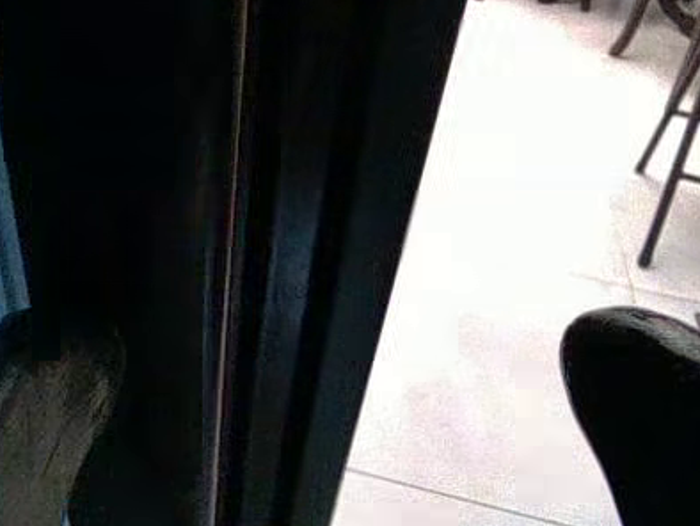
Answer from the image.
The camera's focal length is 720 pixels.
Give me the depth of the spot at [359, 295]. Report lengths in cm. Digits only.
Answer:
12
Guess how far the spot at [677, 398] is from the lens. Report lengths in cm. Digits only.
Answer:
8
From the camera, how far is the spot at [139, 189] in cm? Digits only.
Answer:
9
